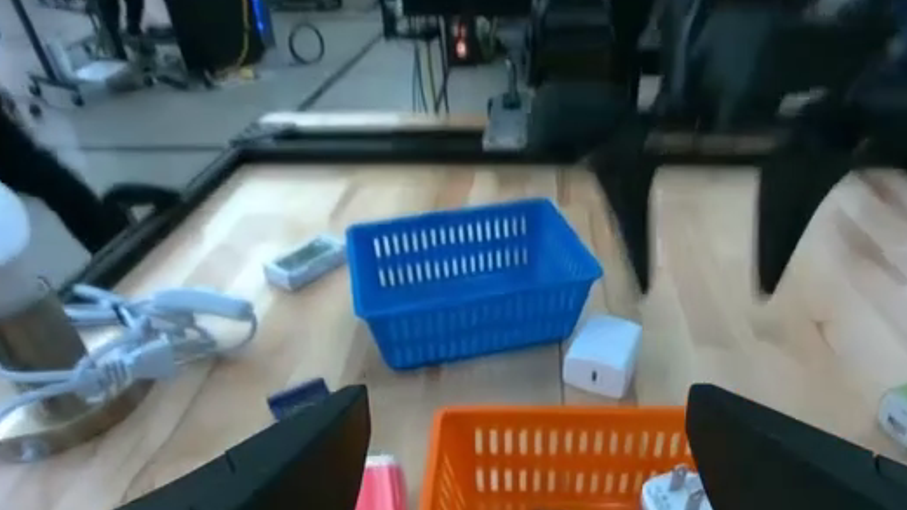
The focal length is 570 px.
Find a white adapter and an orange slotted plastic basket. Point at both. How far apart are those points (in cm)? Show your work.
White adapter: pixel (601, 359), depth ≈ 33.1 cm
Orange slotted plastic basket: pixel (523, 460), depth ≈ 26.2 cm
Gap across the image ≈ 6.5 cm
Depth gap = 33.1 - 26.2 = 6.9 cm
Straight-line distance = √(gap across the image² + depth gap²) = √(6.5² + 6.9²) = 9.5 cm
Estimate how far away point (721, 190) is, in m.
0.559
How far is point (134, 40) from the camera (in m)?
4.029
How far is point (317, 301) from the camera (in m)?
0.431
